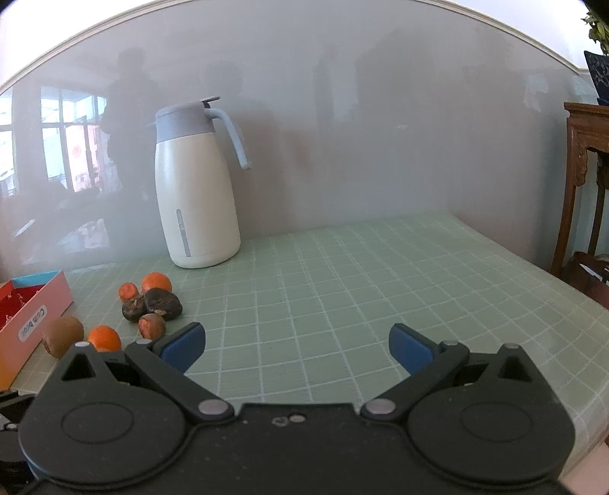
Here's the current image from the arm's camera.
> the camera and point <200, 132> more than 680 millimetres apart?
no
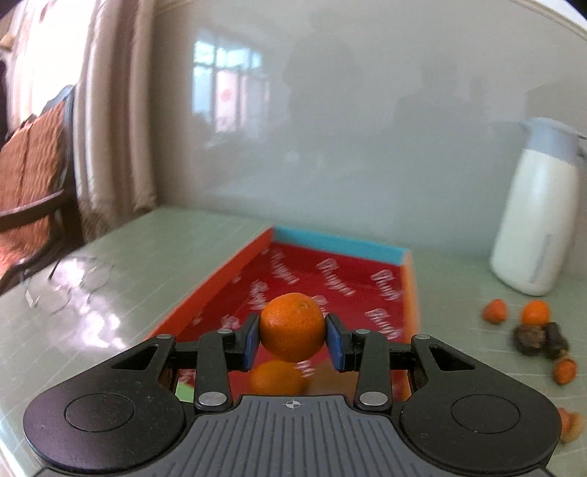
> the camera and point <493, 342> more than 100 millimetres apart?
yes
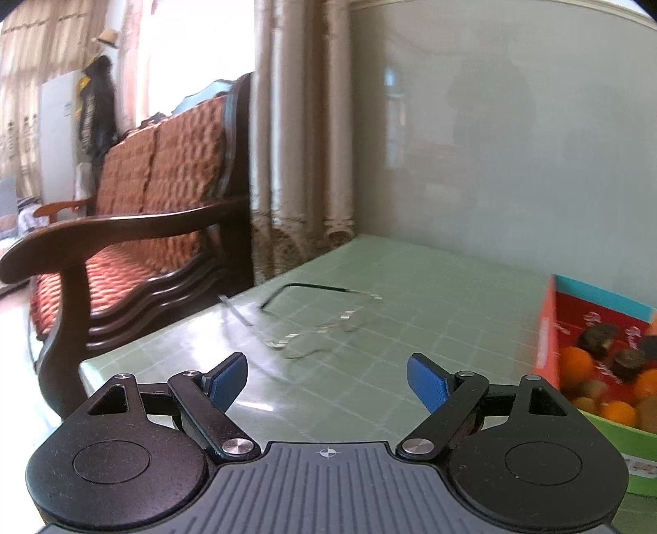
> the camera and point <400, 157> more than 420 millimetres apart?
yes
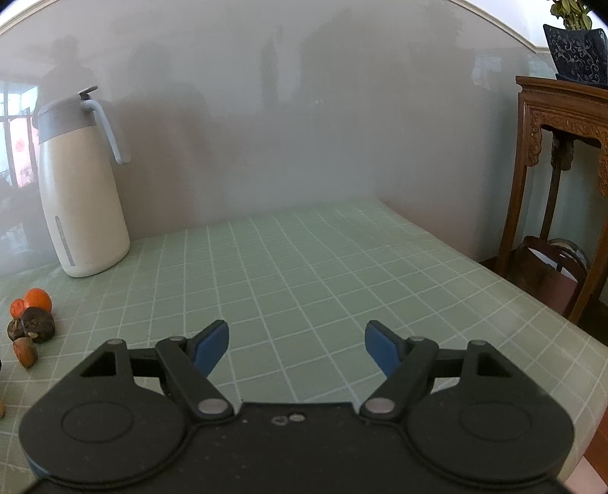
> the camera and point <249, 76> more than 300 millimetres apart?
yes
